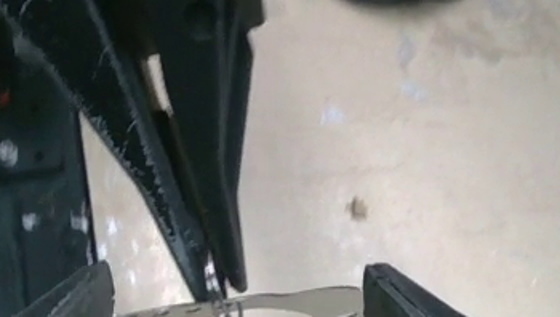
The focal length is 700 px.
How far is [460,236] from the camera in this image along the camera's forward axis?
1.573 ft

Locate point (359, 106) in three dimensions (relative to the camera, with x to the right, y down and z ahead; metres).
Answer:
(0.059, -0.039, 0.525)

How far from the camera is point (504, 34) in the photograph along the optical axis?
0.589 m

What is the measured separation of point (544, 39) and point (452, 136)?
14.5 cm

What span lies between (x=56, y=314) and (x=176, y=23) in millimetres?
72

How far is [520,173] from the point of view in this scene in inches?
20.27

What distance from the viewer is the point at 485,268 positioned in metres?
0.470

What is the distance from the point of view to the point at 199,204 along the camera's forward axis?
17.9cm

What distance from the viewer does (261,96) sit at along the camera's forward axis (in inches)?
20.32

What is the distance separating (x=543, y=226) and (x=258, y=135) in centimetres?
20.9

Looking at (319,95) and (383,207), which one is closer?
(383,207)

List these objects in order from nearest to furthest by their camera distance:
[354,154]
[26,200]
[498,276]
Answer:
[26,200] → [498,276] → [354,154]

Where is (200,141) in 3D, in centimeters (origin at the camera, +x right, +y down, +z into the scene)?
(-1.9, -0.4, 16.9)

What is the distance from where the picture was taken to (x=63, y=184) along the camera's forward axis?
45.1 centimetres

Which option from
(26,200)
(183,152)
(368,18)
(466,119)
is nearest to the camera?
(183,152)

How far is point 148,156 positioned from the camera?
168 mm

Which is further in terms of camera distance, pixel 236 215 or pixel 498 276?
pixel 498 276

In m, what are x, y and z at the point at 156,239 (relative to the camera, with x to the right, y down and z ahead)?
(-0.080, 0.052, 0.445)

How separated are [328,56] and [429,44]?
3.46 inches

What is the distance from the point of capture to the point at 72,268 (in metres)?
0.424

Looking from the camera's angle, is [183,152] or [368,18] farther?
[368,18]

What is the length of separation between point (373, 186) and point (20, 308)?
0.244 m

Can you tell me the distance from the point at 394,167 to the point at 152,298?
194mm
